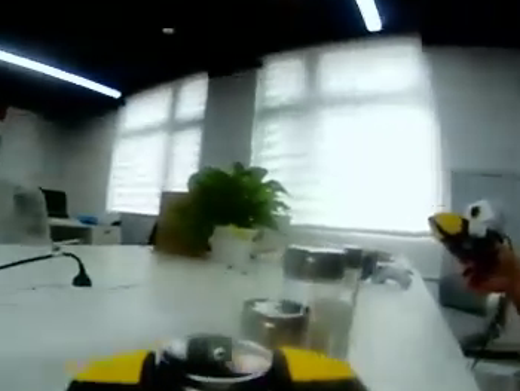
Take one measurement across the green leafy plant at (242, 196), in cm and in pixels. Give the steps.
Physical size ≈ 43.4 cm
Endpoints: (174, 218), (282, 184)
Apparent size = sqrt((282 - 174)^2 + (218 - 184)^2) = 113 px
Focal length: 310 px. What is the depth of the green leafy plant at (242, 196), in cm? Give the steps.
Depth = focal length * physical size / apparent size = 310 * 43.4 / 113 = 119.1 cm
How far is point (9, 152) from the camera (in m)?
4.194
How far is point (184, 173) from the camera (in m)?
3.556
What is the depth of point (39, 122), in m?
4.650
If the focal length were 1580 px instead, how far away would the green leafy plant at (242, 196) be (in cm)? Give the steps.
Depth = focal length * physical size / apparent size = 1580 * 43.4 / 113 = 606.8 cm
